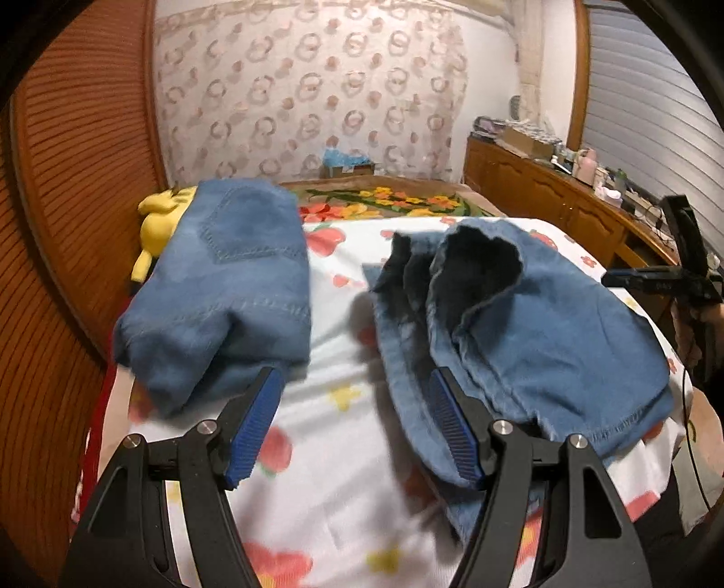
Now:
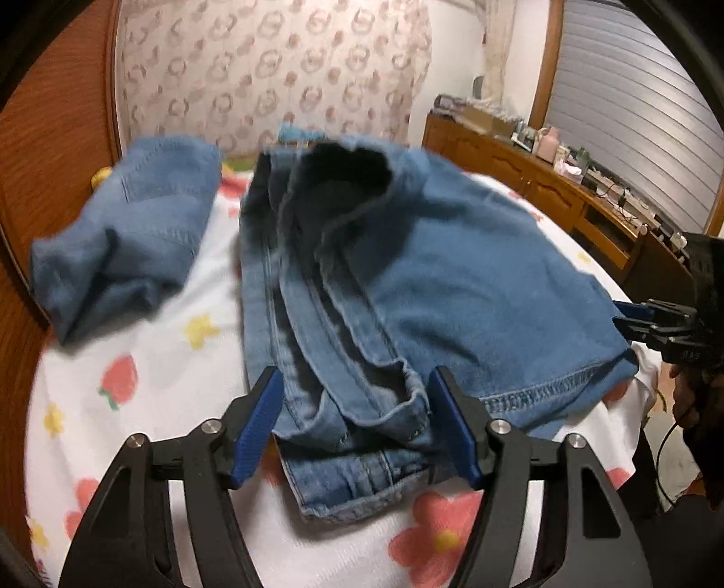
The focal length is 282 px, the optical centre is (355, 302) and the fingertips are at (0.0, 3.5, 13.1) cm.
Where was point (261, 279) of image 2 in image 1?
[399, 354]
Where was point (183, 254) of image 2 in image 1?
[305, 329]
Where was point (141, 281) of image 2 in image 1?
[269, 362]
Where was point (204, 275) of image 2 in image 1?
[324, 346]
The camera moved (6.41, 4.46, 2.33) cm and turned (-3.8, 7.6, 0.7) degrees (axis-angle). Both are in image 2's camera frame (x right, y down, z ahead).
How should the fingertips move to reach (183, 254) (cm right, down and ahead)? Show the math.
In image 1: (305, 329)
Lens distortion: too large to triangulate
Estimated depth ≈ 18.8 cm
Right of the camera ≈ -13.5 cm
Down from the camera ≈ -3.7 cm
Offset = (right, down, depth) − fingertips = (-13.5, -3.7, 18.8) − (0.0, 3.5, 13.1) = (-13.5, -7.2, 5.7) cm
Between the fingers? no
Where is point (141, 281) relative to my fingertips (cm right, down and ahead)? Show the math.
In image 1: (269, 362)
Lens distortion: too large to triangulate
Estimated depth ≈ 14.8 cm
Right of the camera ≈ -14.4 cm
Down from the camera ≈ -1.4 cm
Offset = (right, down, depth) − fingertips = (-14.4, -1.4, 14.8) − (0.0, 3.5, 13.1) = (-14.4, -4.9, 1.7) cm
Between the fingers? no
